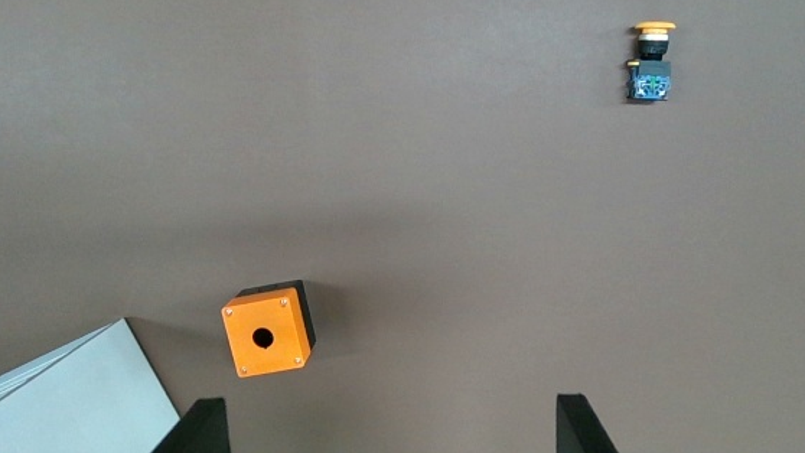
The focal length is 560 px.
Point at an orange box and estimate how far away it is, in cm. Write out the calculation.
Location: (267, 319)
Opposite edges: (259, 287), (279, 372)
Size in the image = sqrt((279 - 259)^2 + (372 - 287)^2) = 87 px
Physical size ≈ 9.1 cm
Depth = focal length * physical size / size in the image = 560 * 9.1 / 87 = 58.6 cm
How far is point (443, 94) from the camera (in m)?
0.592
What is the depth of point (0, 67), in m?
0.595
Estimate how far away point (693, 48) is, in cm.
58.0
